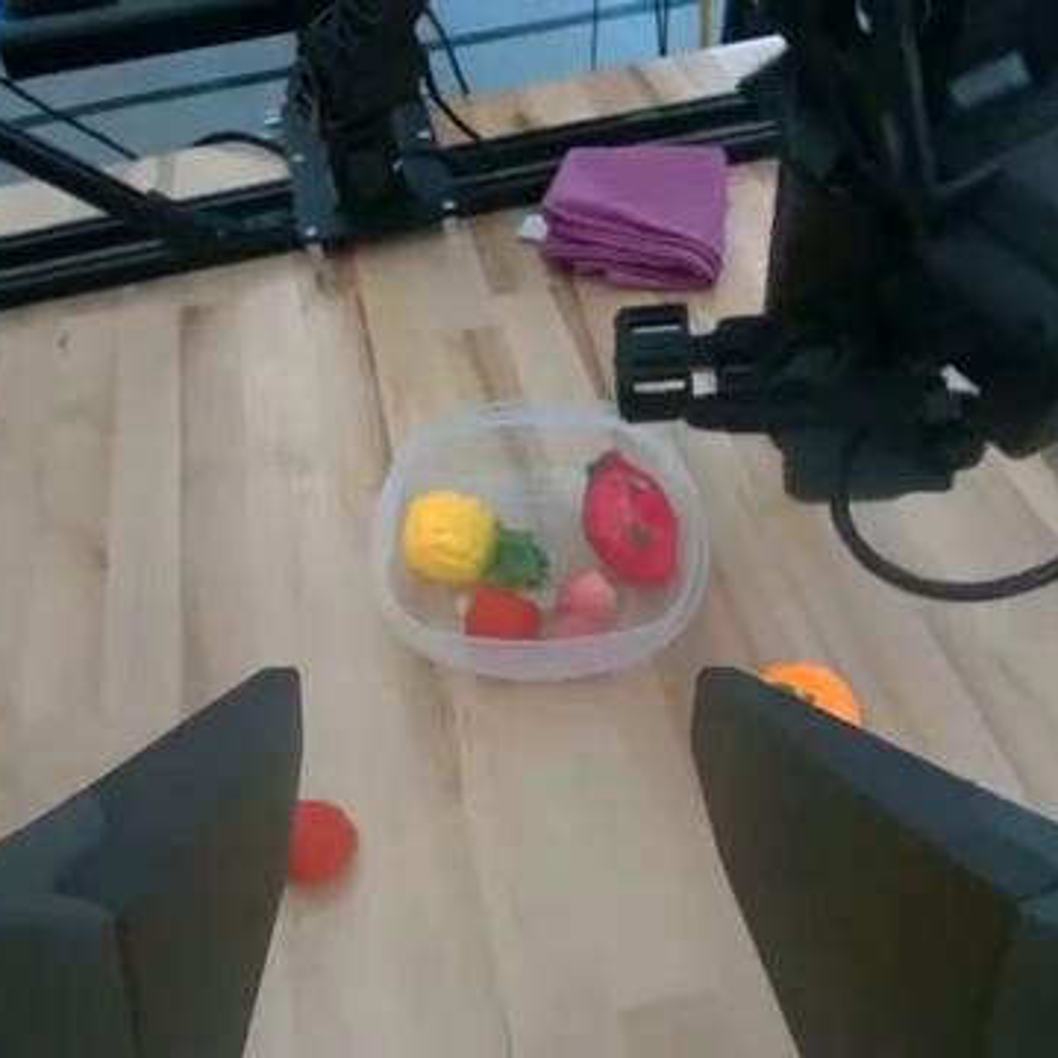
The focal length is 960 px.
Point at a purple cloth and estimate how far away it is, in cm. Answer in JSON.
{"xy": [636, 204], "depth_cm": 68.3}
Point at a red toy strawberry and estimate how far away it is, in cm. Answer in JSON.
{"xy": [627, 515], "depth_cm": 50.6}
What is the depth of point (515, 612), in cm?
50.3
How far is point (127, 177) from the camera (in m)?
0.84
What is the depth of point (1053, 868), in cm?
6.2
